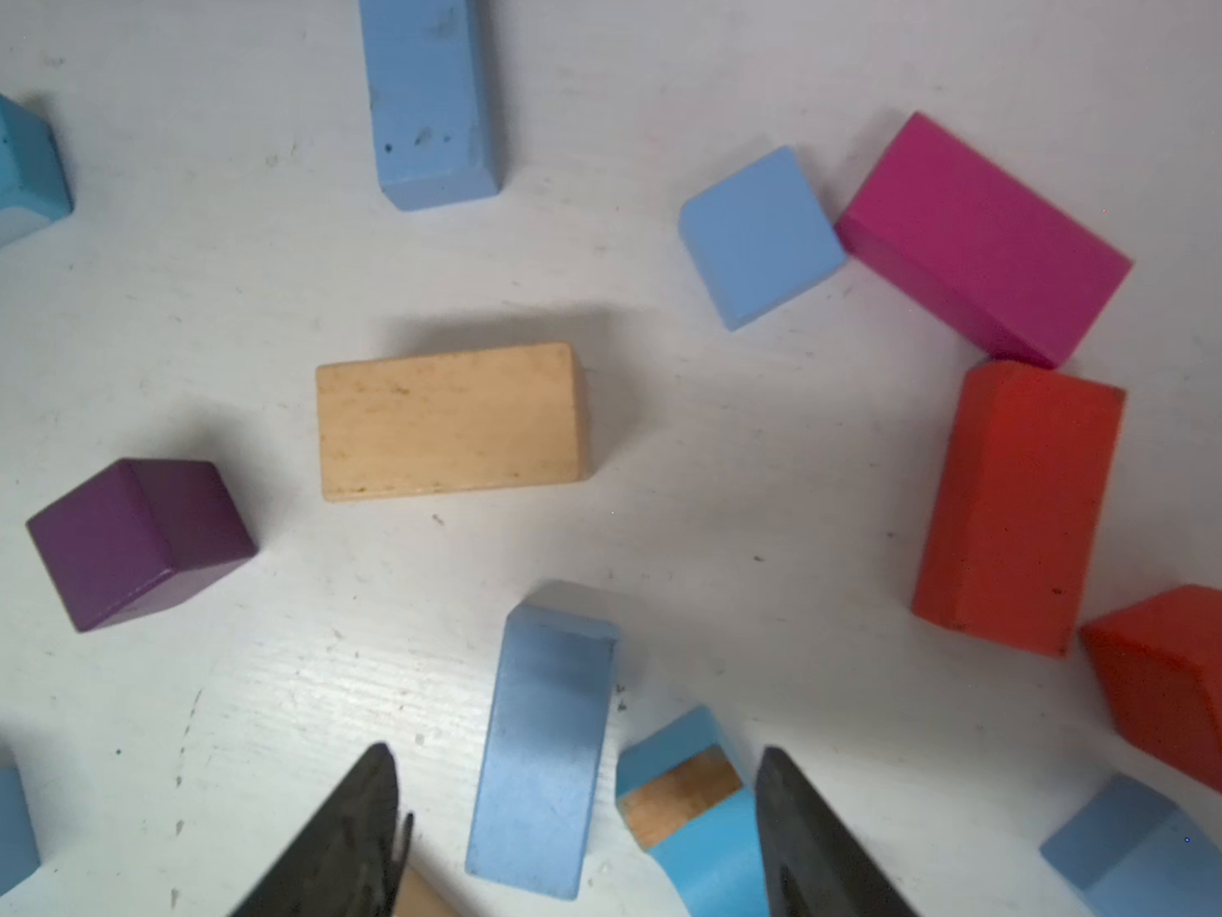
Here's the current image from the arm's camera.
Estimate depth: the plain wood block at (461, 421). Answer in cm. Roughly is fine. 13
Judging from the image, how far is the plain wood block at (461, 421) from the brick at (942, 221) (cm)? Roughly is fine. 12
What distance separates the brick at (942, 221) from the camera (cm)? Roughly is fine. 13
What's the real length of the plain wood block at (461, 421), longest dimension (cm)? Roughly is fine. 6
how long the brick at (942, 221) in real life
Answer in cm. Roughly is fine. 6
